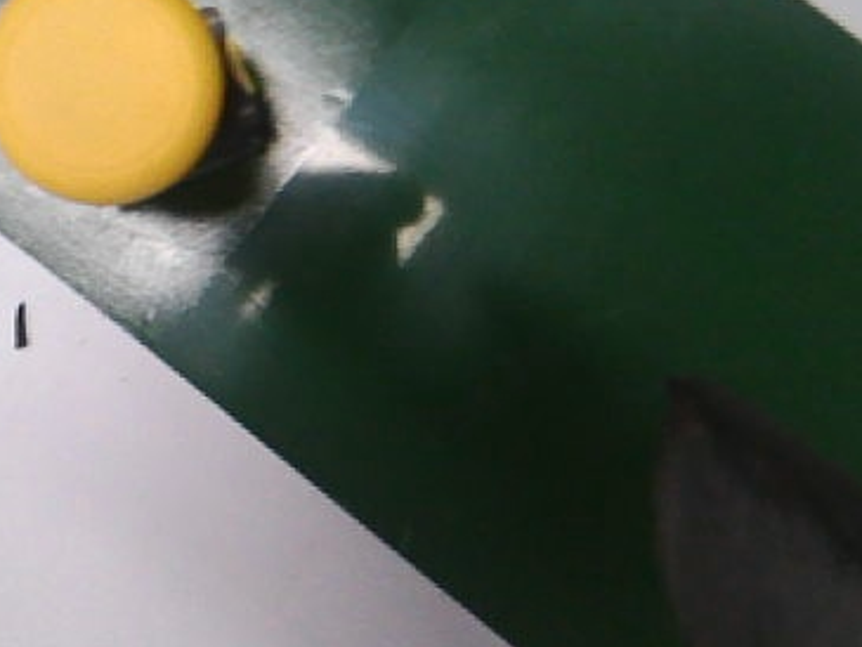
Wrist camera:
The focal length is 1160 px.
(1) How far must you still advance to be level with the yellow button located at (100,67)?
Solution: About 52 millimeters
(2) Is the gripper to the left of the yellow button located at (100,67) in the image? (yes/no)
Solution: No
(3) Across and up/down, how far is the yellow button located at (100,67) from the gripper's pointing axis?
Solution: Left 29 millimeters, up 29 millimeters
